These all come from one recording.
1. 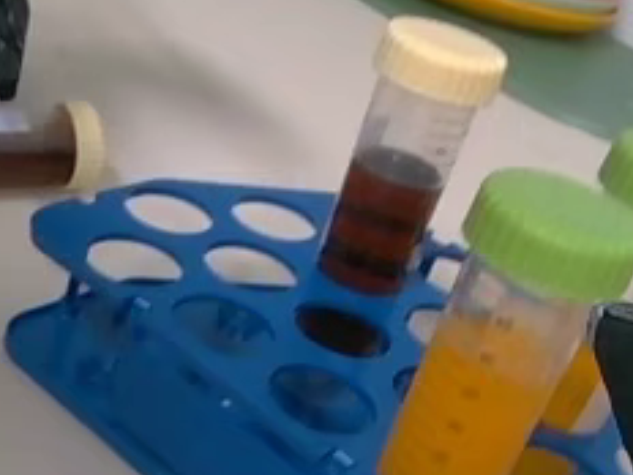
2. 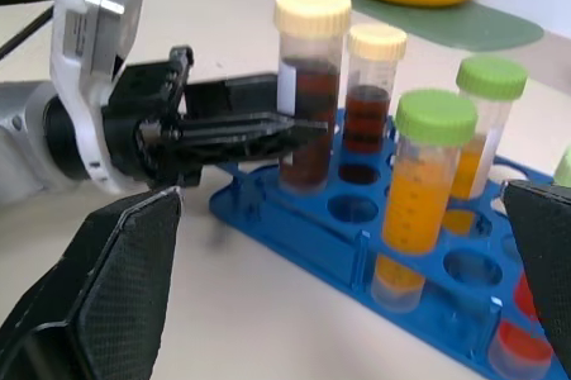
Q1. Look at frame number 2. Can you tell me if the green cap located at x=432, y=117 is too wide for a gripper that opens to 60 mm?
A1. Nope.

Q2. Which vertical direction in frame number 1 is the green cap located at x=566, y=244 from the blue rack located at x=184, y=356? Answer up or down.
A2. Up.

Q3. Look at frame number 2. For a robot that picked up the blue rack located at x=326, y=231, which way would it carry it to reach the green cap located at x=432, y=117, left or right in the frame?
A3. Right.

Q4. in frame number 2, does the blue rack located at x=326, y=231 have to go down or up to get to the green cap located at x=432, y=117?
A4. Up.

